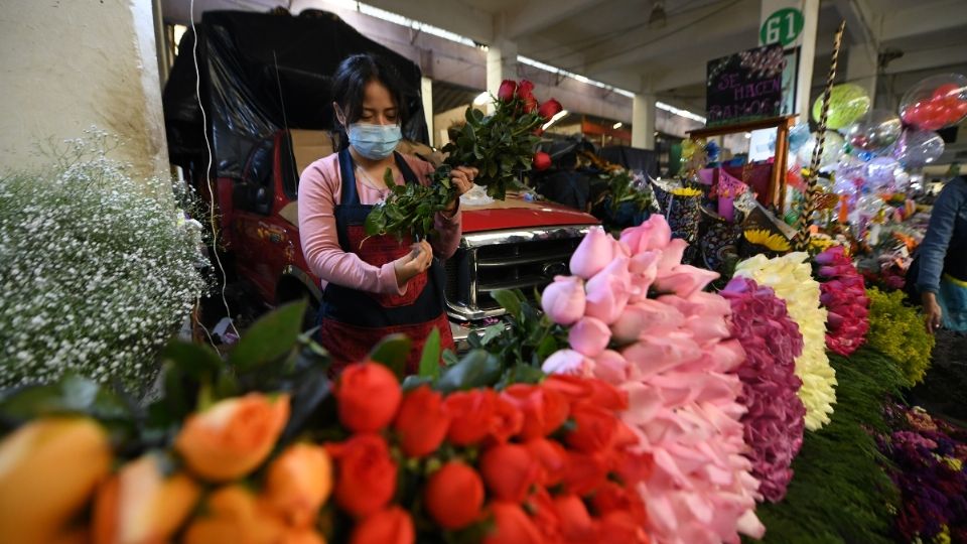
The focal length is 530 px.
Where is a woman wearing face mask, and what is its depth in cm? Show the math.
Position in the image: (340, 212)
Endpoints: (362, 54), (410, 372)
Size in pixels = √((410 − 362)² + (372 − 54)²) = 322 px
True size ≈ 96.7 cm
Depth = focal length × true size / size in pixels = 530 × 96.7 / 322 = 159.2 cm
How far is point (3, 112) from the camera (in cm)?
129.3
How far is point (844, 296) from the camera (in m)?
1.683
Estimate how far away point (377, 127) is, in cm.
155.5
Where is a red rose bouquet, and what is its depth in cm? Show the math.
Position in the image: (474, 150)
Endpoints: (368, 233), (555, 100)
Size in pixels = √((555 − 368)² + (233 − 100)²) = 229 px
True size ≈ 64.7 cm
Depth = focal length × true size / size in pixels = 530 × 64.7 / 229 = 149.7 cm
